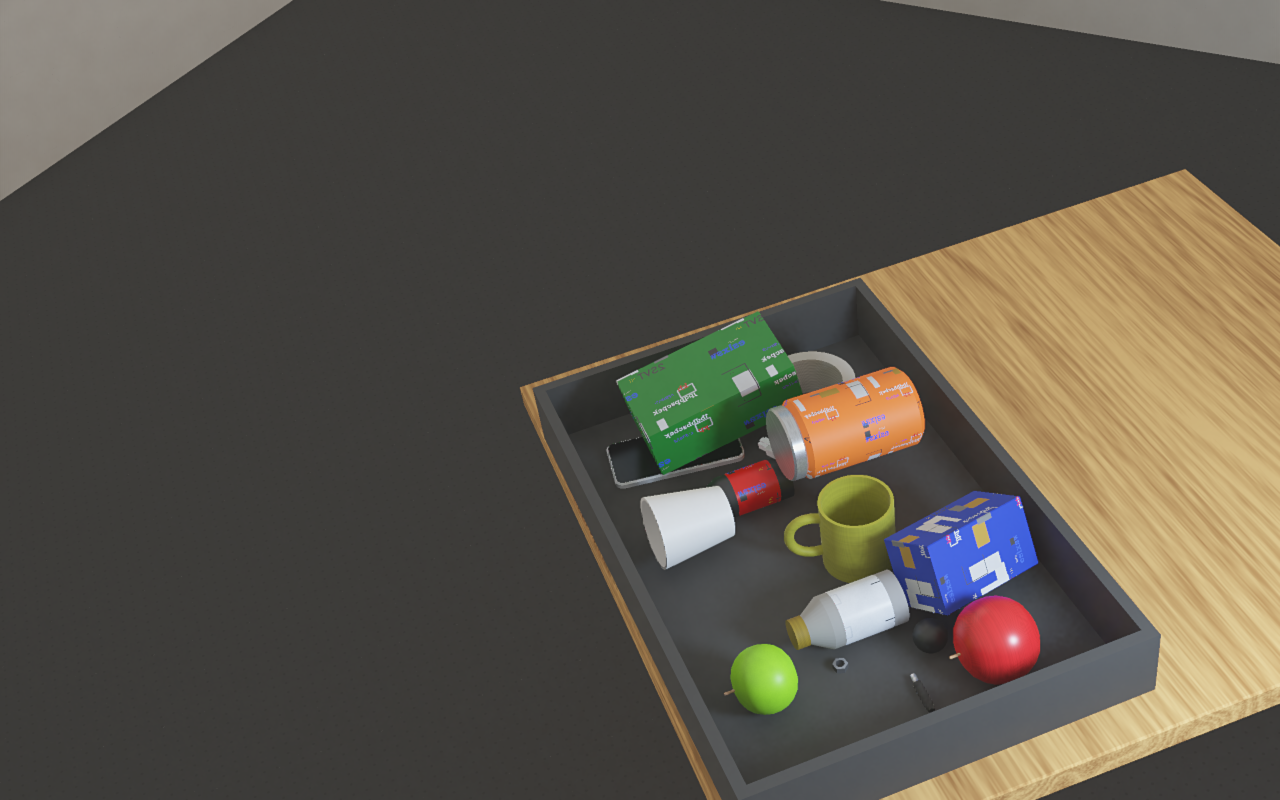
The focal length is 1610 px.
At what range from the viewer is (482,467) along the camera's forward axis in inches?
114.83

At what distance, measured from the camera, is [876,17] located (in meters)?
3.975

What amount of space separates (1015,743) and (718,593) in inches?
13.10

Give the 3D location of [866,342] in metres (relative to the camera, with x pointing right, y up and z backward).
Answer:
(0.263, 0.067, -1.870)

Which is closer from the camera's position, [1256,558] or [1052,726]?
[1052,726]

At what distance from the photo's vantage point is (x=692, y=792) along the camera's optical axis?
7.615 ft

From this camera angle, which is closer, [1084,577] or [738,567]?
[1084,577]

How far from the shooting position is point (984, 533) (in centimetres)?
150.8

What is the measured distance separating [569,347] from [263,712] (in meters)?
0.962

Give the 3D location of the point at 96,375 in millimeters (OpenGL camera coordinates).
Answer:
(-1113, 50, -3296)

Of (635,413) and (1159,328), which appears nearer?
(635,413)

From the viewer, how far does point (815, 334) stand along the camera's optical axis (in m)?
1.864

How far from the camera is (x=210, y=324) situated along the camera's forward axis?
337.7 cm

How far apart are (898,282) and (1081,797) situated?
0.799 metres

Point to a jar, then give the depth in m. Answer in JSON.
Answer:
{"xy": [845, 424], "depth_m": 1.601}

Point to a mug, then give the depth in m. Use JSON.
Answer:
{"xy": [845, 542], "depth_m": 1.560}

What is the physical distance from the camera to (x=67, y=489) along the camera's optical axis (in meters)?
3.034

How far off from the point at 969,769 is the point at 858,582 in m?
0.206

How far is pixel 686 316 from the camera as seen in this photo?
3.170 metres
